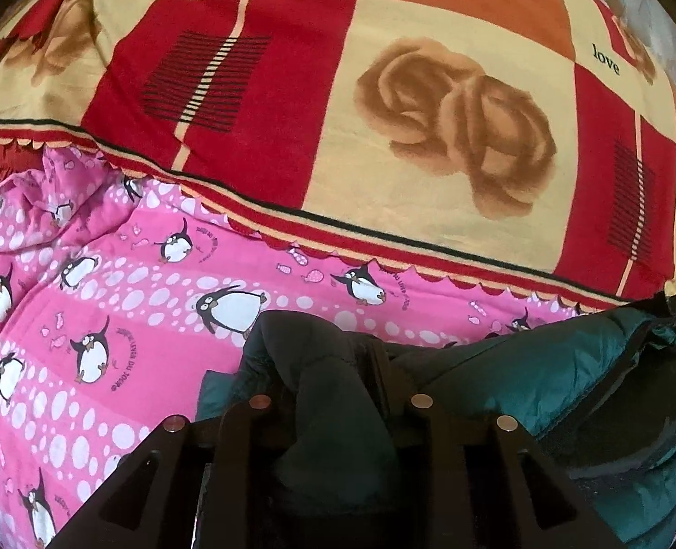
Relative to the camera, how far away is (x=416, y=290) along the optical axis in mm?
264

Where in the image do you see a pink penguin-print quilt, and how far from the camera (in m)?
[111, 303], 0.182 m

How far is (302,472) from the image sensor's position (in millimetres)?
61

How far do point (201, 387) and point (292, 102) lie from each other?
24.8cm

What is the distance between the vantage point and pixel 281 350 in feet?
0.364

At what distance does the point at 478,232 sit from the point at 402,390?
0.203 m

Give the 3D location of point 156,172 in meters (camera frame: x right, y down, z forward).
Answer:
(-0.190, -0.108, 0.240)

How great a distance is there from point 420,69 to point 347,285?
0.224 metres

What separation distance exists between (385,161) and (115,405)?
0.923 feet

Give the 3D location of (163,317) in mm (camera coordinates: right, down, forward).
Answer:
(-131, 31, 183)

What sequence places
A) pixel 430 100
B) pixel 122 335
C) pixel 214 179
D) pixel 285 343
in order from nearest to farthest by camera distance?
pixel 285 343 → pixel 122 335 → pixel 430 100 → pixel 214 179

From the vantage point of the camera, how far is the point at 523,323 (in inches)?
10.21

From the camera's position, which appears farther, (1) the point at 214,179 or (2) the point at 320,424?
(1) the point at 214,179

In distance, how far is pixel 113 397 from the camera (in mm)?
125

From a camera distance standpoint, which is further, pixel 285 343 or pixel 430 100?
pixel 430 100

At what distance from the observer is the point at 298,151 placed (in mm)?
241

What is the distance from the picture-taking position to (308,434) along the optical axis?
0.230 ft

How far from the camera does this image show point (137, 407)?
125 millimetres
